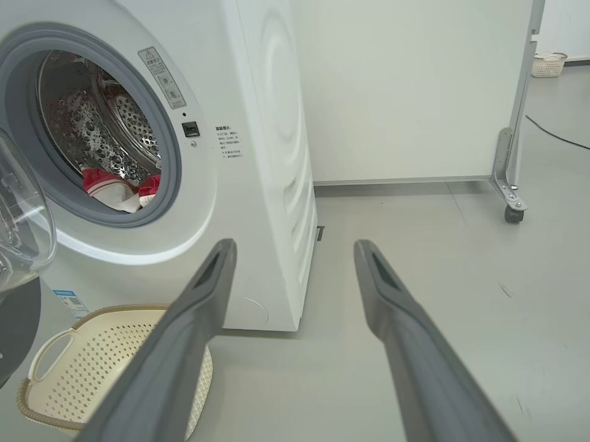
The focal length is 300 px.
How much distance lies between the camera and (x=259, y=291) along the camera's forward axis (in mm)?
594

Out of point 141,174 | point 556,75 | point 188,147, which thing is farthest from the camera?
point 556,75

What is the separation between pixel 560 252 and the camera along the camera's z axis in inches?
31.62

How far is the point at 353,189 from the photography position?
1.268 meters

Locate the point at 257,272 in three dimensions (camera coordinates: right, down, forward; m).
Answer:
(-0.072, 0.096, 0.566)

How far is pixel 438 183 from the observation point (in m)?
1.210

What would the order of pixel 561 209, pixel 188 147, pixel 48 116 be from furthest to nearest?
pixel 561 209 → pixel 48 116 → pixel 188 147

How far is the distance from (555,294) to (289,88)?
0.753 meters

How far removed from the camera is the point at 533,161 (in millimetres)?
1259

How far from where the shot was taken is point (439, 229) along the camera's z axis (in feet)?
3.142

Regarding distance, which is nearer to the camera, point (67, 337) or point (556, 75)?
point (67, 337)

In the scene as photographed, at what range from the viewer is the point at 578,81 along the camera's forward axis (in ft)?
6.998

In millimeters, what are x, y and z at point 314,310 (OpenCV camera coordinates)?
(48, 218, 739)

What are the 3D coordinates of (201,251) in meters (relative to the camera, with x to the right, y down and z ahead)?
(-0.173, 0.055, 0.551)

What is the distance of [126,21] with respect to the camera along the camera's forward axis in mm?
381

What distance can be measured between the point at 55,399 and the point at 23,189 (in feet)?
1.221

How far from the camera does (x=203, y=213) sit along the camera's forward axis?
0.520 metres

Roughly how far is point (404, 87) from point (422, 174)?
0.955ft

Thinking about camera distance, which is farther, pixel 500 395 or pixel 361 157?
pixel 361 157

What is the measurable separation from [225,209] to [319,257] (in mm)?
476

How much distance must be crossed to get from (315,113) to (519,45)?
559 millimetres

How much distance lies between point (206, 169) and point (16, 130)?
13.73 inches
